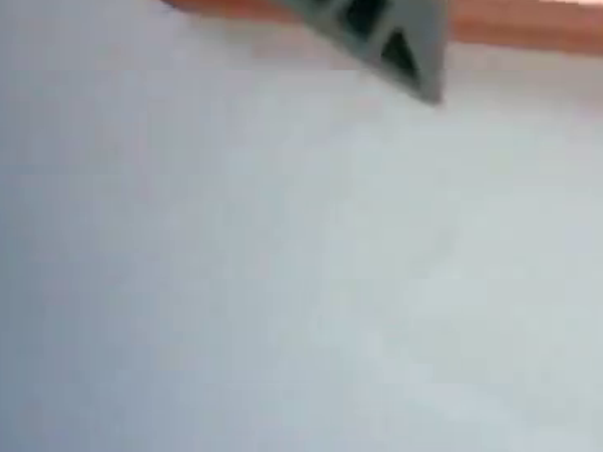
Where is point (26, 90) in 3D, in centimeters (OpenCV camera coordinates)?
(-7.2, -3.6, 20.6)

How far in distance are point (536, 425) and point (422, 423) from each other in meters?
0.034

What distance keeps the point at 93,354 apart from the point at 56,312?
1.6cm

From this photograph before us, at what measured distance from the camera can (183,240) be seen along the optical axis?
20.9cm

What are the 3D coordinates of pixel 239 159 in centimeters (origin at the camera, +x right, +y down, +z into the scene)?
(-1.7, -1.8, 20.6)

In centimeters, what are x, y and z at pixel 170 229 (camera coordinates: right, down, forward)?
(-3.6, 0.1, 20.9)

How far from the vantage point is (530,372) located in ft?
0.689

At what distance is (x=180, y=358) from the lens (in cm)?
21.3

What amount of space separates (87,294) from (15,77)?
61 millimetres

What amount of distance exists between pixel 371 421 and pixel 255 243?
2.42 inches

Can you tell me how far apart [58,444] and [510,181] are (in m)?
0.148

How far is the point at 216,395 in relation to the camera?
8.42 inches

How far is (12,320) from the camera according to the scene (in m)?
0.215

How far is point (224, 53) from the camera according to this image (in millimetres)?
203

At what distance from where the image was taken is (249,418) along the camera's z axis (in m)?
0.214

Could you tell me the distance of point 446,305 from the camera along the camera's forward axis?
0.208 m

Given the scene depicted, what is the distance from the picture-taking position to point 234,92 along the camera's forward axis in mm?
204

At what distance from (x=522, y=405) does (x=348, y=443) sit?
52mm
